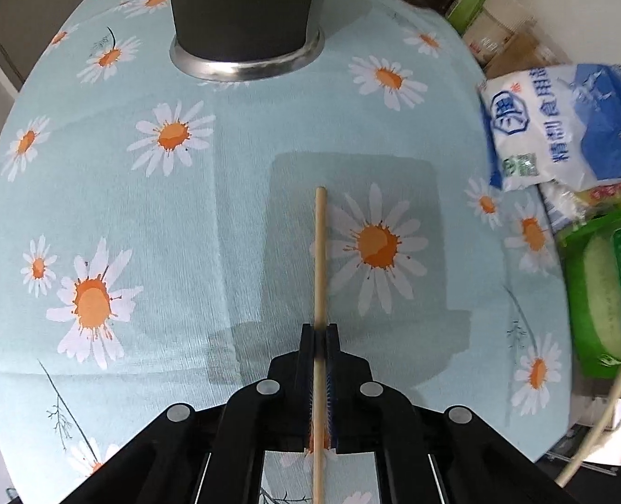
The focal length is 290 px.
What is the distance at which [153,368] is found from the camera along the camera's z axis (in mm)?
115

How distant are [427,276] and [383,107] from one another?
115 mm

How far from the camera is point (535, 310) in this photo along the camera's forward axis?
15.4 cm

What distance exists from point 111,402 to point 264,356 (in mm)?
89

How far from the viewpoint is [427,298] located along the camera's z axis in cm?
14.4

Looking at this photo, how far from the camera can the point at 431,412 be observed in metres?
0.070

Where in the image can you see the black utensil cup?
[245, 8]

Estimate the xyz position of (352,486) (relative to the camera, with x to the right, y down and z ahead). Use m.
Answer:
(0.021, 0.124, 0.113)

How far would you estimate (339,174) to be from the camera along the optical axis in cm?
15.3

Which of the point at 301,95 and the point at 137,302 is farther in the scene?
the point at 301,95

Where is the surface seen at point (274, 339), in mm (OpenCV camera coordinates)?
(-17, 40, 127)

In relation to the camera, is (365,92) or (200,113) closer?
(200,113)

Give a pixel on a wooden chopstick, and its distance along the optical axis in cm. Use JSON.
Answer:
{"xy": [319, 276], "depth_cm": 13.5}

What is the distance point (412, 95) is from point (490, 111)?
2.77 inches

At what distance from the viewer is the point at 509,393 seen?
5.41 inches

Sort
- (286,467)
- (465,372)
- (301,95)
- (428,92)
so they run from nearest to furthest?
(286,467) → (465,372) → (301,95) → (428,92)

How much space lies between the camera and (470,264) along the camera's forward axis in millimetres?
153

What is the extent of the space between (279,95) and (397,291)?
13.7cm

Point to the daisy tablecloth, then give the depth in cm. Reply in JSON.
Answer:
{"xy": [134, 230], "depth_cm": 12.9}

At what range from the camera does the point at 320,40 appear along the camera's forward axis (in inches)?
6.96
